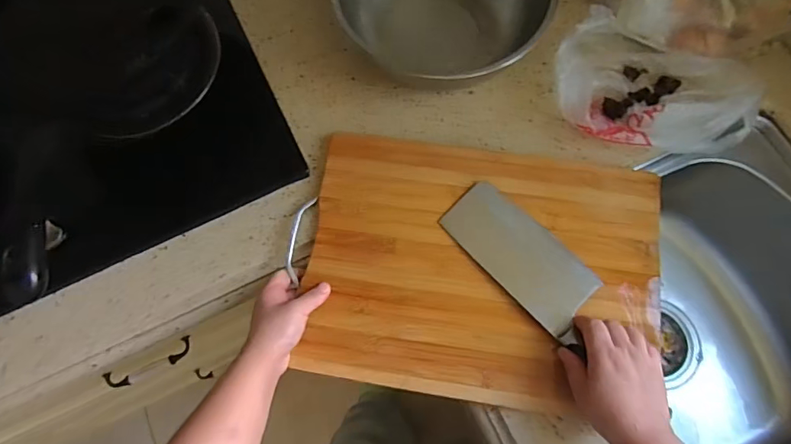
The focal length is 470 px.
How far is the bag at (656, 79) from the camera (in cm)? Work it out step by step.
Edge pixels: (557, 50), (751, 130)
True size: about 25.2 cm
Apparent size = sqrt((751 - 557)^2 + (130 - 50)^2) = 210 px
Distance from the camera = focal length * true size / apparent size = 470 * 25.2 / 210 = 56.4 cm
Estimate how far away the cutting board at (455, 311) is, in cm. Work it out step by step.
Edge pixels: (308, 261), (655, 311)
True size: about 39.8 cm
Apparent size = sqrt((655 - 308)^2 + (311 - 261)^2) = 351 px
Distance from the camera = focal length * true size / apparent size = 470 * 39.8 / 351 = 53.3 cm
